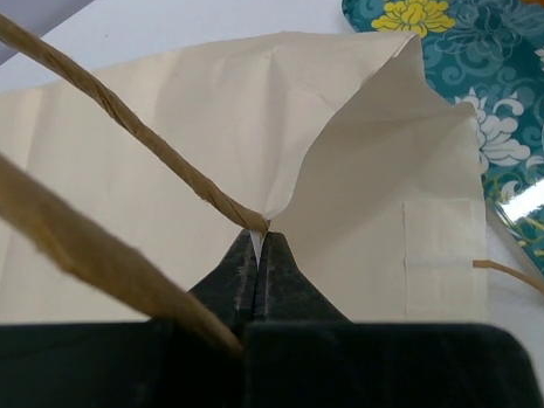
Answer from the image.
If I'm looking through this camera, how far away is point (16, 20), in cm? I'd say 46.8 centimeters.
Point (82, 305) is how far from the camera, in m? That's 0.369 meters.
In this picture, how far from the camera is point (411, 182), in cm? Around 31.3 centimeters.
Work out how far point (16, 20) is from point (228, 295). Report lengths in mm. Roughly 499 millimeters in a straight line.
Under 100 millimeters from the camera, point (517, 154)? no
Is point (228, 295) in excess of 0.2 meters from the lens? no
